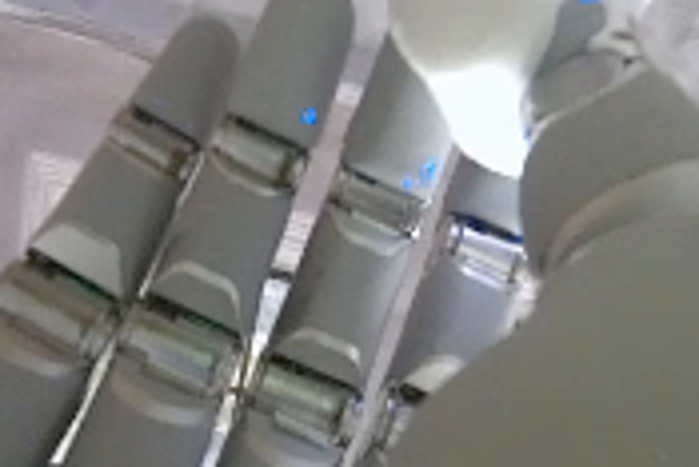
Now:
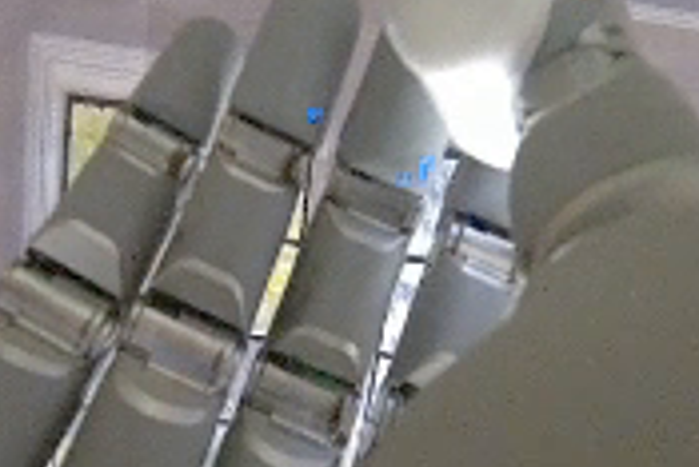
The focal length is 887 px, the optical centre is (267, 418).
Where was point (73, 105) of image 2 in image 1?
hidden
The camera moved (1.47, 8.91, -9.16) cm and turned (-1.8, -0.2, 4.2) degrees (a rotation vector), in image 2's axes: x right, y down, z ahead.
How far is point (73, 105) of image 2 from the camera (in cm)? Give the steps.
Same point in image 1: hidden, so can't triangulate
Depth by eye ≈ 58.4 cm
